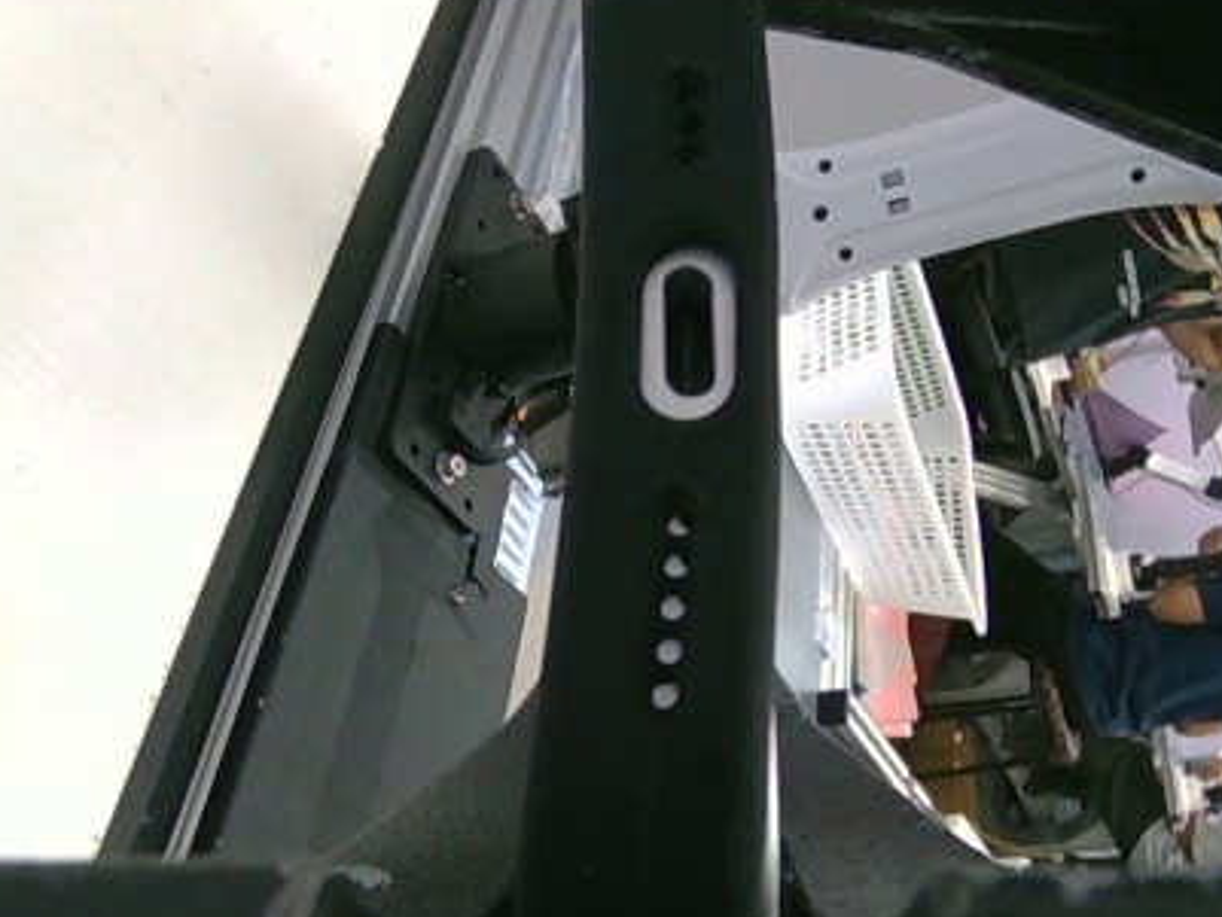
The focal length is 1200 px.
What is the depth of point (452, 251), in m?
0.552
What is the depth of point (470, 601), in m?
0.523
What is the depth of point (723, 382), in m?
0.073
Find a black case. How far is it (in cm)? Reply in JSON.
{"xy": [650, 827], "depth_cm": 6.3}
